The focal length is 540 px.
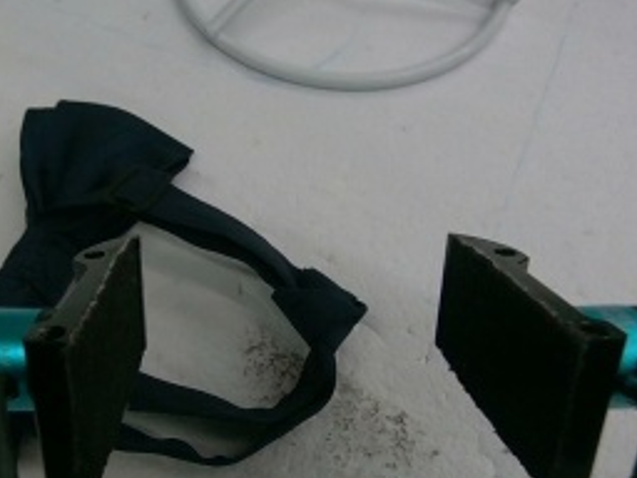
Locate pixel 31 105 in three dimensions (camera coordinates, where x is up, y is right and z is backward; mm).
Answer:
(48, -102, -180)

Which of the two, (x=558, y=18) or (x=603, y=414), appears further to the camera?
(x=558, y=18)

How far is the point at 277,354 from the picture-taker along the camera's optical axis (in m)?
0.148

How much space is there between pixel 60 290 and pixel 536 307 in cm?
10.1

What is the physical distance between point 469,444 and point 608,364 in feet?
0.255

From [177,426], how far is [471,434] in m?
0.075

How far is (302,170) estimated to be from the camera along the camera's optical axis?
17.9cm

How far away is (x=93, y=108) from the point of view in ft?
0.540

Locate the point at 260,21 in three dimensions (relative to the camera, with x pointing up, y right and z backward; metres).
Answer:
(0.085, -0.023, -0.212)

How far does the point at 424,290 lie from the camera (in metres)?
0.163

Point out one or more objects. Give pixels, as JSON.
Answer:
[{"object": "dark bow tie", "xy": [110, 192]}]

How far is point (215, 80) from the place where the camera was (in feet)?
0.637

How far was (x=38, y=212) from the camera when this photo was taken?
0.428 feet

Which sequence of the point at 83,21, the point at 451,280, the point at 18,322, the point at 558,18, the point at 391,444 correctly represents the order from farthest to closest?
1. the point at 558,18
2. the point at 83,21
3. the point at 391,444
4. the point at 451,280
5. the point at 18,322

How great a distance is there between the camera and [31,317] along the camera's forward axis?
0.072 m

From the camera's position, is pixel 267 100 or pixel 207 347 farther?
pixel 267 100

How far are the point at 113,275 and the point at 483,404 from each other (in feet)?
0.213

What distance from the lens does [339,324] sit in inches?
5.58
